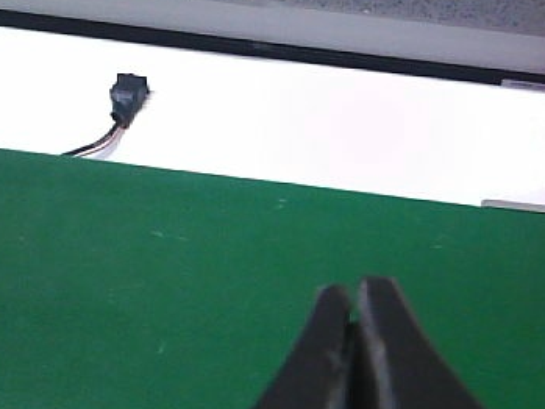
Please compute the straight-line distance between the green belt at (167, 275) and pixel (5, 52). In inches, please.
11.5 inches
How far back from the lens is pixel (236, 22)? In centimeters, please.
55.0 centimeters
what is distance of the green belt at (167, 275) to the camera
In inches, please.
14.2 inches
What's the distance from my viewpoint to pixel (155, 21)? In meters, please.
0.566 meters
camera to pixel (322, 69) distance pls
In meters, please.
0.550 meters
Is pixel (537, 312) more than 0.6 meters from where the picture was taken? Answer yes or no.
no
